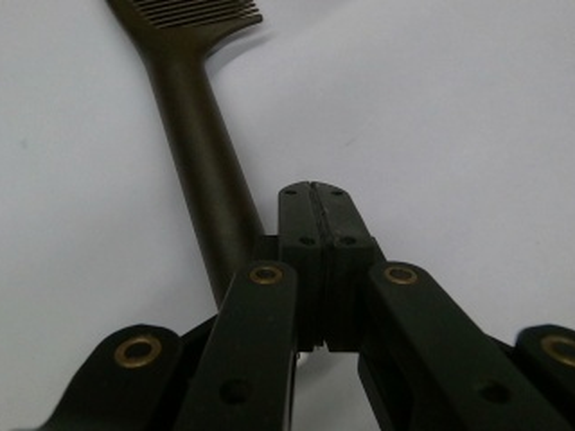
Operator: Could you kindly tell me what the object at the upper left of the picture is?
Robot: It looks like a dark brown comb with a long handle.
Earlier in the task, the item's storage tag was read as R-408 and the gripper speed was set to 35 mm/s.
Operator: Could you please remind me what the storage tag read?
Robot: It read R-408.
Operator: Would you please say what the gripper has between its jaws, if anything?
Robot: The jaws look closed, with nothing visible between them.
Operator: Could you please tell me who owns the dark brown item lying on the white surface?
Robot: I'm sorry, but I can't tell who owns it from a photo.
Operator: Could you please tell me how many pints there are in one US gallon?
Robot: There are eight pints in one US gallon.
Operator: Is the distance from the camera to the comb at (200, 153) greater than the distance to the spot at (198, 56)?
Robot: No
